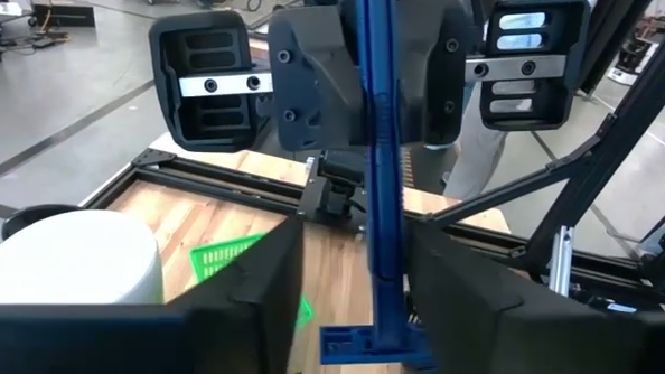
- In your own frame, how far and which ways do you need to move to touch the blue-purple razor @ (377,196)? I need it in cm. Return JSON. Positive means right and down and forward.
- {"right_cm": 0.6, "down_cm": -1.5, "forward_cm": -0.3}
